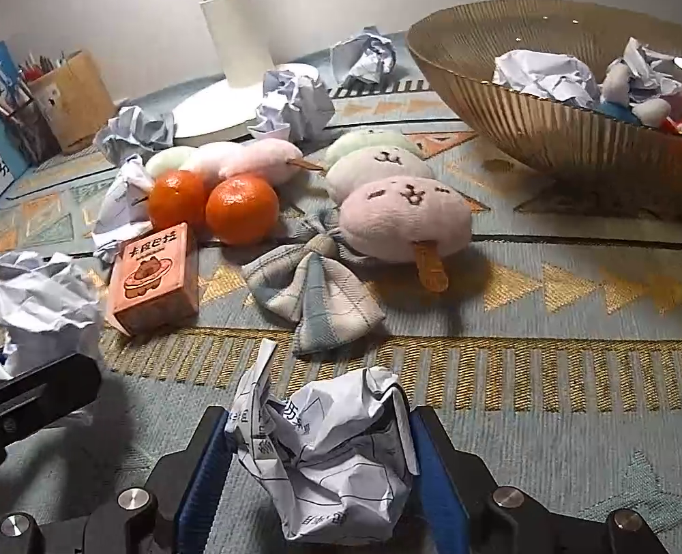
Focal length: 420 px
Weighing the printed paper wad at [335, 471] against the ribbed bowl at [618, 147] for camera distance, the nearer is the printed paper wad.
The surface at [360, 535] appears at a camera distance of 9 cm.
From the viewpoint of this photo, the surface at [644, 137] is 11 cm away.
